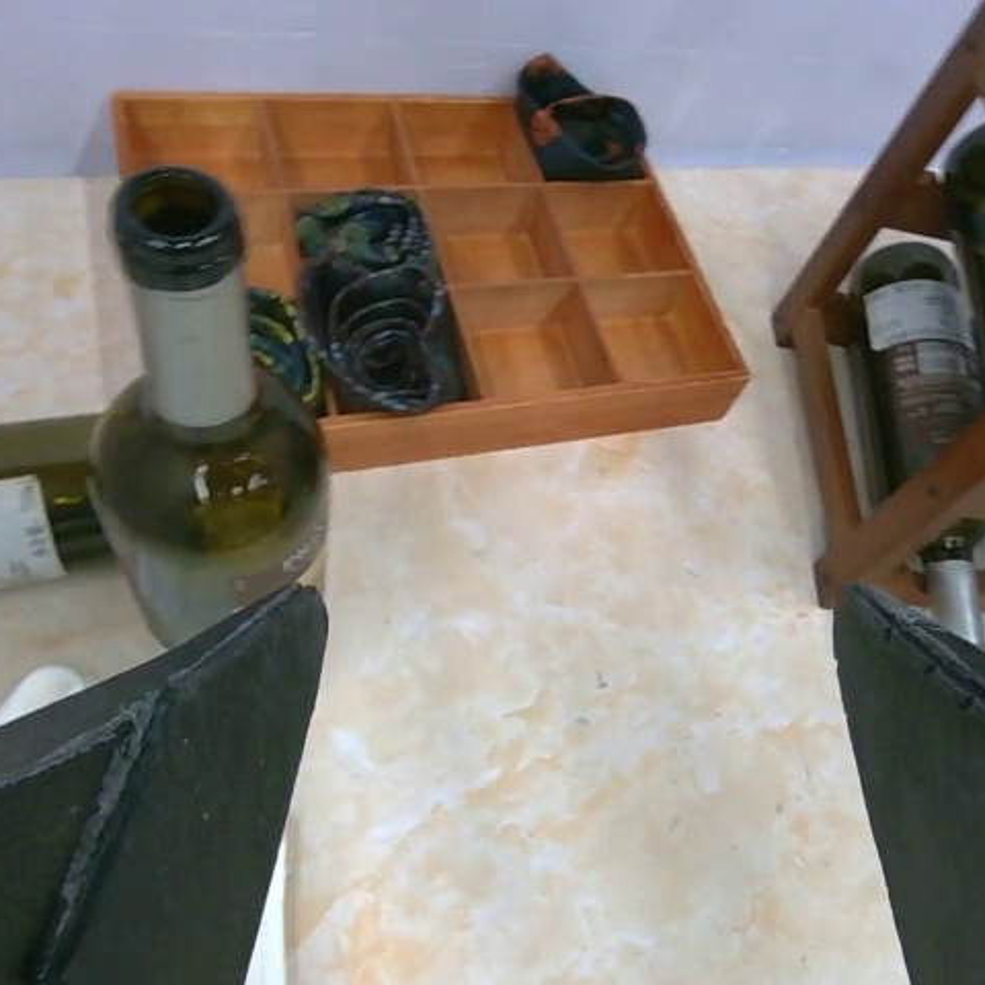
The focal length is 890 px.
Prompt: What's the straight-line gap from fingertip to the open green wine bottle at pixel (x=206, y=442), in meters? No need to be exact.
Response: 0.15

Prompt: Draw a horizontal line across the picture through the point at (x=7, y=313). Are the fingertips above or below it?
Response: below

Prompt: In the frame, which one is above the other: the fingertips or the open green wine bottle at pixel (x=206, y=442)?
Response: the open green wine bottle at pixel (x=206, y=442)

